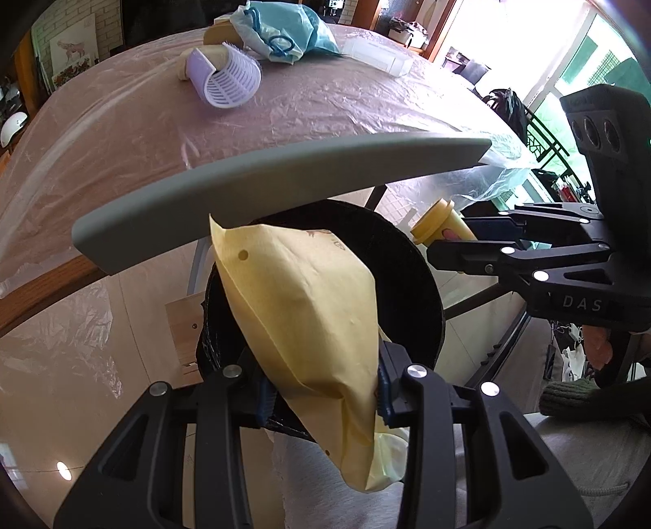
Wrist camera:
I'd like to know which is nearer the camera: the surface at x=230, y=102 or the surface at x=344, y=88. Answer in a sentence.
The closer one is the surface at x=230, y=102.
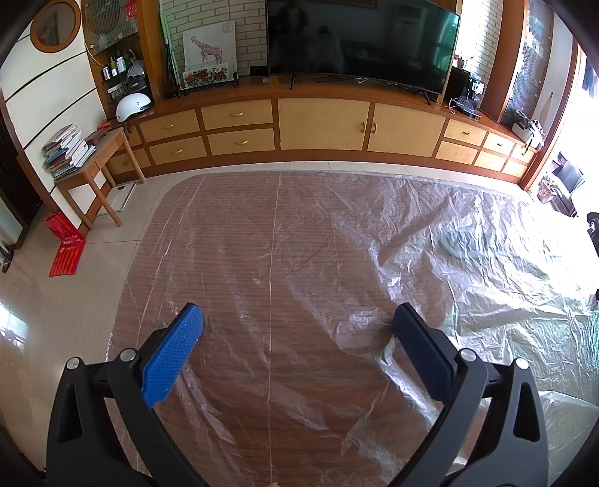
I'd like to know which is nearer the camera: the surface at x=114, y=298 or the surface at x=388, y=408. Answer in a sentence.
The closer one is the surface at x=388, y=408.
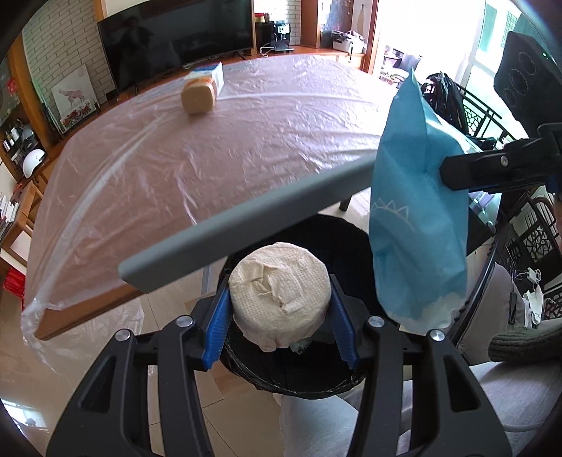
I'd like to know which is nearer the camera: the surface at x=213, y=256 or the surface at x=286, y=51. Answer in a sentence.
The closer one is the surface at x=213, y=256.
